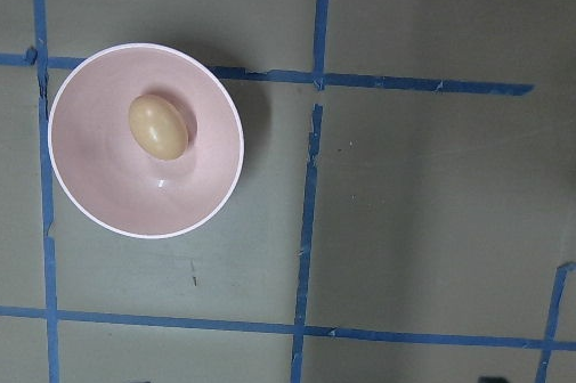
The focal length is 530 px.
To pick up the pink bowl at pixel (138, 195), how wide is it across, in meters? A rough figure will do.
0.15 m
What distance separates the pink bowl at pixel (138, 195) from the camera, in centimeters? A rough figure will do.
45 cm
